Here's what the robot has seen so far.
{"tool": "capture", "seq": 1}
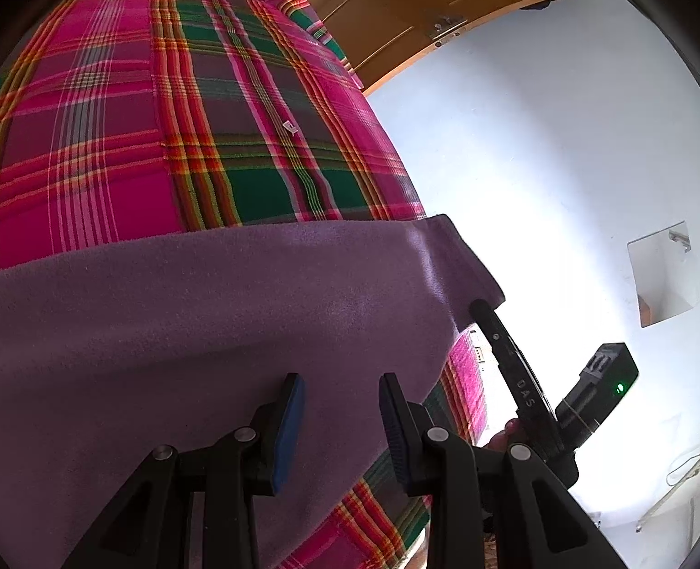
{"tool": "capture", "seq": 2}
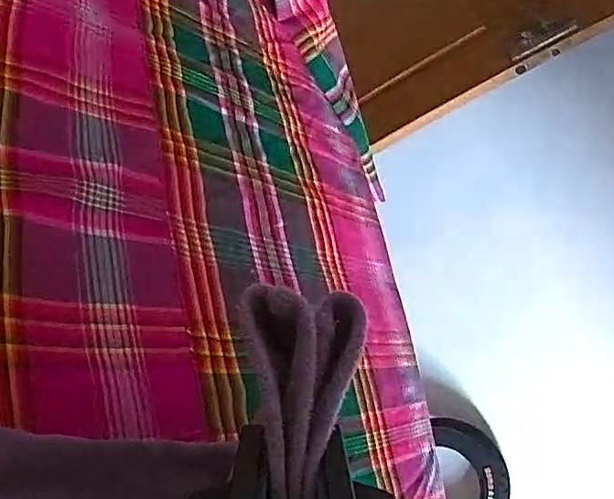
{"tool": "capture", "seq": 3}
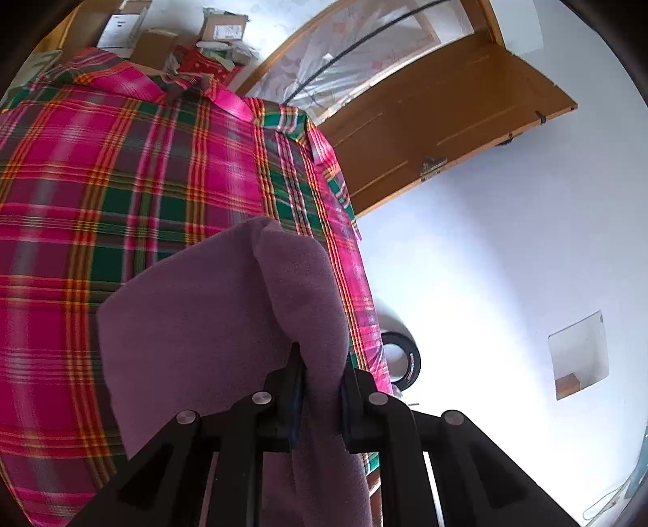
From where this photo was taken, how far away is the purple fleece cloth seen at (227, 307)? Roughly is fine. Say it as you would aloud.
Fifteen centimetres.
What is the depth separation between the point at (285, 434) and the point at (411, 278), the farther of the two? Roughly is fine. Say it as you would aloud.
One hundred forty centimetres.
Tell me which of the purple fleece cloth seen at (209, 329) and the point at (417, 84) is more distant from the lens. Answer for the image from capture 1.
The point at (417, 84).
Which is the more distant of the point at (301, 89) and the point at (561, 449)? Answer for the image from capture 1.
The point at (301, 89).
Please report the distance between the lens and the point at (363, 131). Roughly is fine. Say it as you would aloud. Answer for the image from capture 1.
Twenty-seven centimetres.
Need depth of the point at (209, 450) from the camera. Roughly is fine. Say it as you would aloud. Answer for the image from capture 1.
Seven centimetres.
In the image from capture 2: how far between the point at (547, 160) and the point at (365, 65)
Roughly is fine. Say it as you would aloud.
Fifty-four centimetres.
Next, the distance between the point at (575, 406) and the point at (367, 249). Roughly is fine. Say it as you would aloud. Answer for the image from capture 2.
One hundred seven centimetres.
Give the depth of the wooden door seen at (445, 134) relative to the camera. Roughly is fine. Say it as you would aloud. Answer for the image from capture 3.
One hundred three centimetres.
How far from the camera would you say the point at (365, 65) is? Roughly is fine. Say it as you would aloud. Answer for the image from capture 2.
One hundred forty-seven centimetres.
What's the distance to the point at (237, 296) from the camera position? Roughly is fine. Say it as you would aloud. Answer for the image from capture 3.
Fifteen centimetres.
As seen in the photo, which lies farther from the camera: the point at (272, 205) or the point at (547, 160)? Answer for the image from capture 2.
The point at (547, 160).
